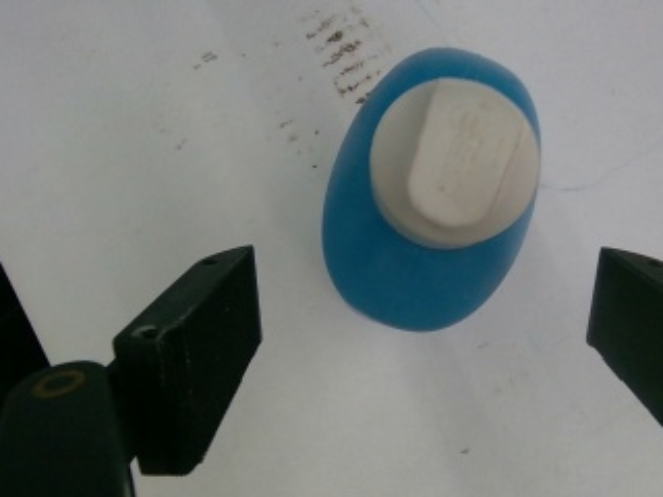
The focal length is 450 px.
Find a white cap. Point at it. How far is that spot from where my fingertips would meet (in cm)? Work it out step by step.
Where the fingertips would meet: pixel (418, 274), depth ~ 11.2 cm
White cap: pixel (454, 148), depth ~ 7.8 cm
Forward = object depth - fingertip depth = 7.8 - 11.2 = -3.4 cm
Right of the fingertips ~ 0.4 cm
Down from the fingertips ~ -2.4 cm
Total distance = sqrt(forward**2 + right**2 + down**2) = sqrt((-3.4)**2 + 0.4**2 + (-2.4)**2) = 4.2 cm
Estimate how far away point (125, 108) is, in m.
0.275
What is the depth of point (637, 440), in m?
0.263
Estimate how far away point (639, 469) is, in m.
0.261
